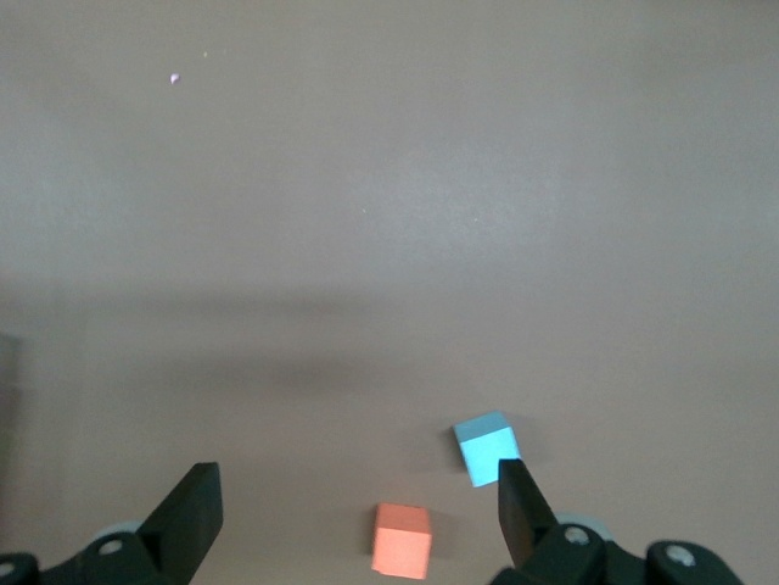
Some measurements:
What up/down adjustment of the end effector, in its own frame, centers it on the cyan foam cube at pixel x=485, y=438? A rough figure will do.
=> Down: 15 cm
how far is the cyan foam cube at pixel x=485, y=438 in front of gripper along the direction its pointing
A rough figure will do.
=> Approx. 37 cm
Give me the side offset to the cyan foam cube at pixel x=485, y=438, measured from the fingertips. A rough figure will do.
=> Right: 12 cm
